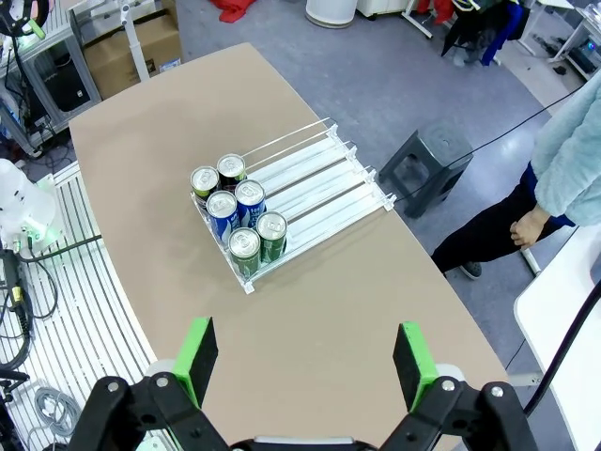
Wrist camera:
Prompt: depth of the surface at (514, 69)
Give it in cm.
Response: 255.9

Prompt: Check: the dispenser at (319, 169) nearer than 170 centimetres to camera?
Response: yes

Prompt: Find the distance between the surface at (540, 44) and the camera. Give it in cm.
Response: 295.7

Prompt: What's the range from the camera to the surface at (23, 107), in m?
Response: 1.538

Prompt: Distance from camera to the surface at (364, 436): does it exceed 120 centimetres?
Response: no

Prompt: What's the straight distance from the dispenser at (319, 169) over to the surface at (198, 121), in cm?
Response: 32.8

